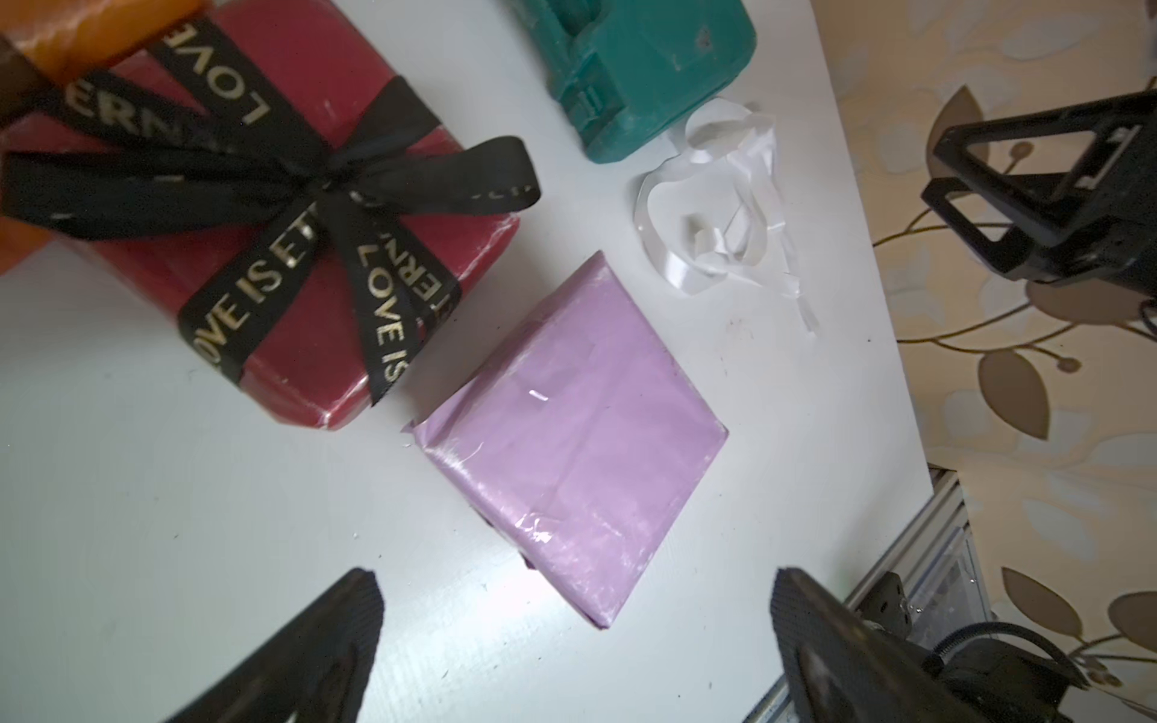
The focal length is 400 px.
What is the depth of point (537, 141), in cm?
29.9
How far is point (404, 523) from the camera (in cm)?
23.7
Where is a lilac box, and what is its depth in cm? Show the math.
Pixel: (576, 440)
Edge pixels: (503, 534), (676, 363)
Span in pixels = √((676 − 503)² + (534 − 363)²) = 243 px
Real span ≈ 13.2 cm
Distance = focal length × real span ÷ span in pixels = 400 × 13.2 ÷ 243 = 21.7 cm
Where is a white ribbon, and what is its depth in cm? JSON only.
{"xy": [693, 259], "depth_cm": 36.1}
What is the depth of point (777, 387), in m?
0.404
